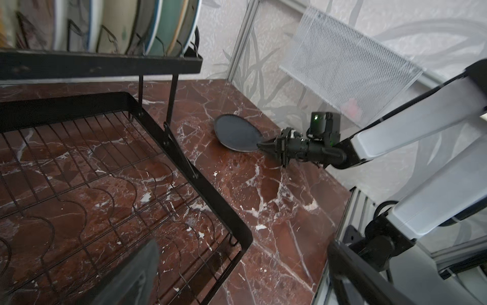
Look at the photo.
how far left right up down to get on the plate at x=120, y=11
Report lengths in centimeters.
9.6 cm left; 12.0 cm up
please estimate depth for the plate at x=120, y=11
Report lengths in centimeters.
13.4 cm
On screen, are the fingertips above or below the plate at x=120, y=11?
below
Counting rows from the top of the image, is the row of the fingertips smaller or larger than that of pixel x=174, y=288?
smaller
